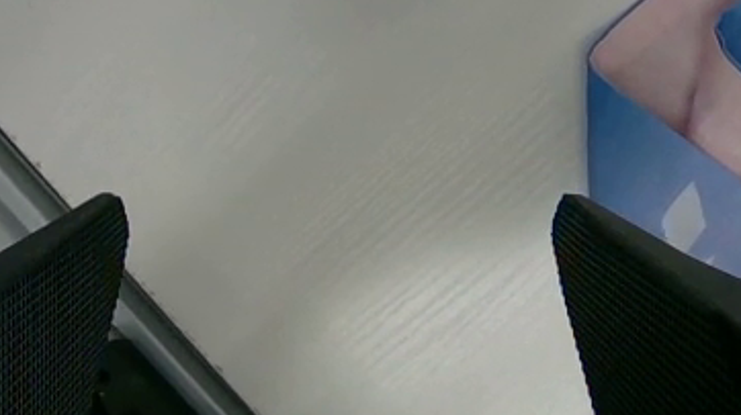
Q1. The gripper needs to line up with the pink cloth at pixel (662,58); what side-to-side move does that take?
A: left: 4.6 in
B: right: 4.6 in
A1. B

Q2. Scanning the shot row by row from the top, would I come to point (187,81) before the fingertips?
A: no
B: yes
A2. B

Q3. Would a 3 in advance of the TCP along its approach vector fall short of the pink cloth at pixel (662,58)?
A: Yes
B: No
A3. A

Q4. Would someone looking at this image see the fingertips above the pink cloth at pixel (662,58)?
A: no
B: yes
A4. A

